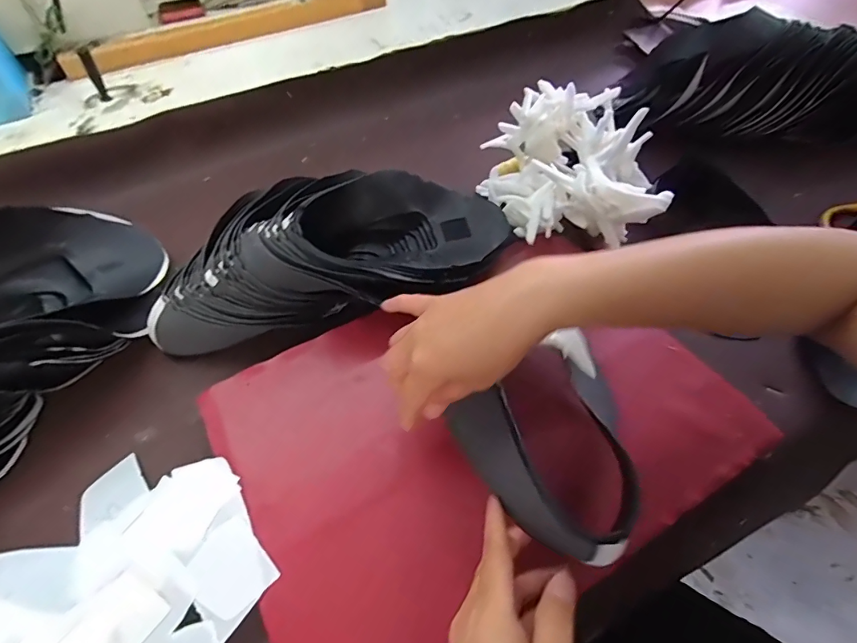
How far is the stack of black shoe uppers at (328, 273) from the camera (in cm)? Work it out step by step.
Opposite edges: (151, 308), (511, 230)
Physical size ~ 38.4 cm
Size in the image = sqrt((511 - 151)**2 + (308 - 230)**2) = 368 px
Focal length ~ 450 px
Depth = focal length * physical size / size in the image = 450 * 38.4 / 368 = 47.0 cm
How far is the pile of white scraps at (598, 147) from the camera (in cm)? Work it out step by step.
Opposite edges: (477, 192), (671, 192)
Physical size ~ 22.4 cm
Size in the image = 671 - 477 = 194 px
Depth = focal length * physical size / size in the image = 450 * 22.4 / 194 = 52.0 cm
